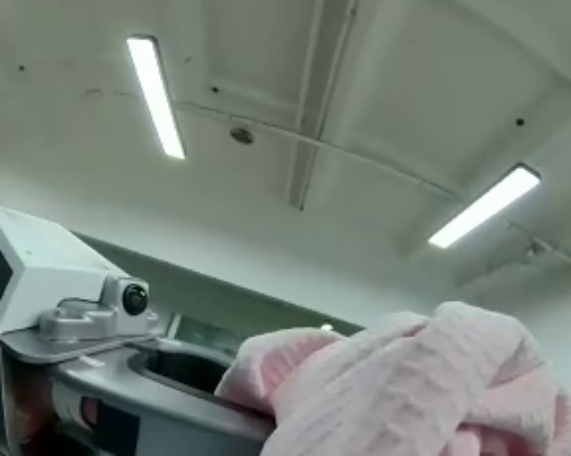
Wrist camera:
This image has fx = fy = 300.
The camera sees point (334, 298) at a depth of 342.6 centimeters.
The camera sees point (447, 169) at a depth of 259.2 centimeters.
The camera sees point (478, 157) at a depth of 233.2 centimeters.
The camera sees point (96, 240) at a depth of 356.4 centimeters.
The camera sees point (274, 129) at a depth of 232.7 centimeters.
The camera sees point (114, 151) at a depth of 403.8 centimeters.
